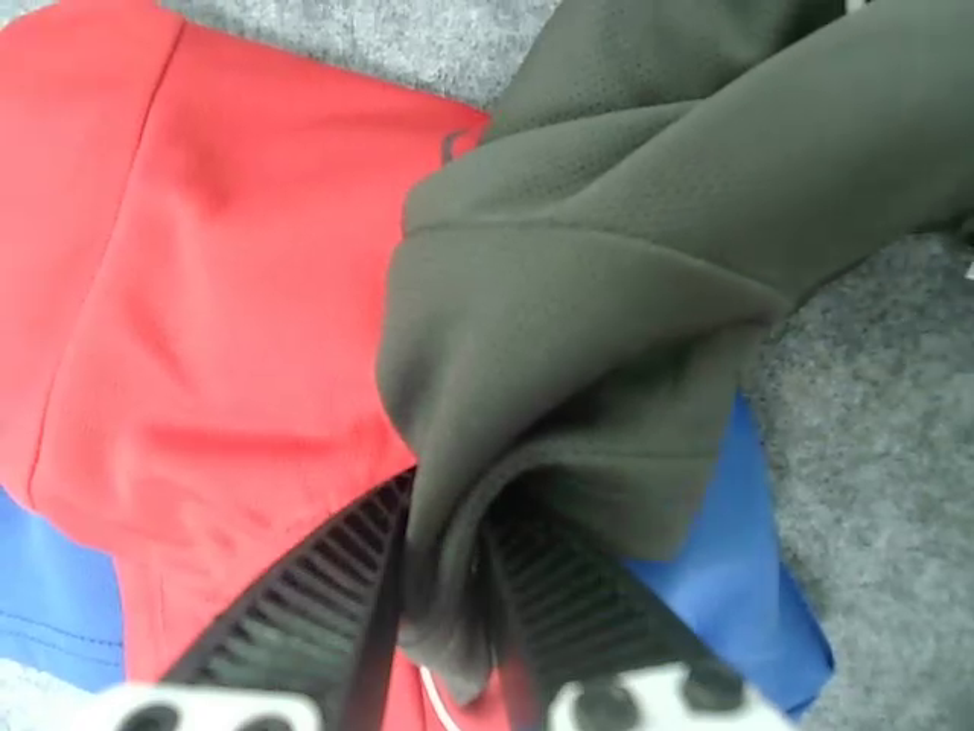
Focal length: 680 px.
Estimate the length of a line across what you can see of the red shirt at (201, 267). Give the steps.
Actual span ≈ 16.1 cm
Opposite edges: (126, 628), (249, 43)
Span in pixels = √((249 - 126)² + (628 - 43)²) = 598 px
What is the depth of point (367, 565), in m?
0.103
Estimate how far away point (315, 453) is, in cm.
14.1
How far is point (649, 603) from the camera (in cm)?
9.3
